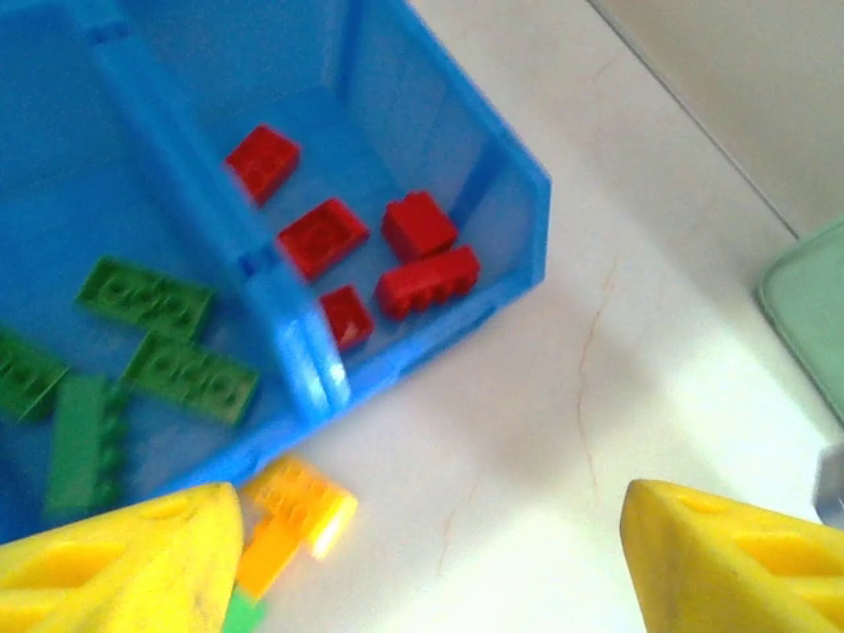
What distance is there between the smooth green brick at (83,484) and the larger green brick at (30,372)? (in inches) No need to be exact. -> 3
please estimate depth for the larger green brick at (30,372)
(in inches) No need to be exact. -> 10
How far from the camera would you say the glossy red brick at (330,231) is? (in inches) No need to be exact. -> 13
